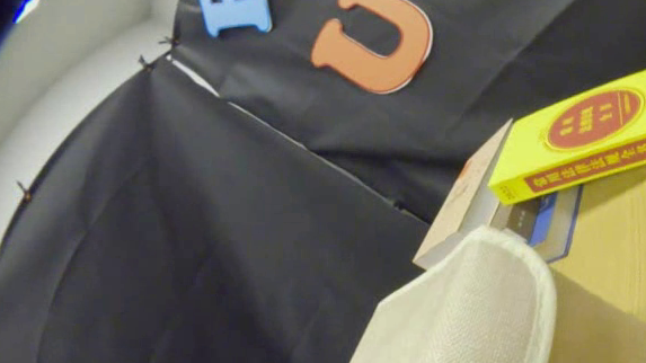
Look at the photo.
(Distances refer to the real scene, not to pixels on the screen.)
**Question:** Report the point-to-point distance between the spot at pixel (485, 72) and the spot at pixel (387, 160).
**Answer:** 0.42 meters

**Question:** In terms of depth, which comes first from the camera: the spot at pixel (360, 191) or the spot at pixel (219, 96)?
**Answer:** The spot at pixel (360, 191)

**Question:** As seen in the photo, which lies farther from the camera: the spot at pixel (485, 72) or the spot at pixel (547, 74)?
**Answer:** The spot at pixel (485, 72)

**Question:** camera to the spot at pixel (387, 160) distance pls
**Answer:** 1.05 meters

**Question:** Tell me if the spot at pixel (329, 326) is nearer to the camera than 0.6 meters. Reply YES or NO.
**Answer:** NO

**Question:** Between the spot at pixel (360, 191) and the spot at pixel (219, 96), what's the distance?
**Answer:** 0.77 meters

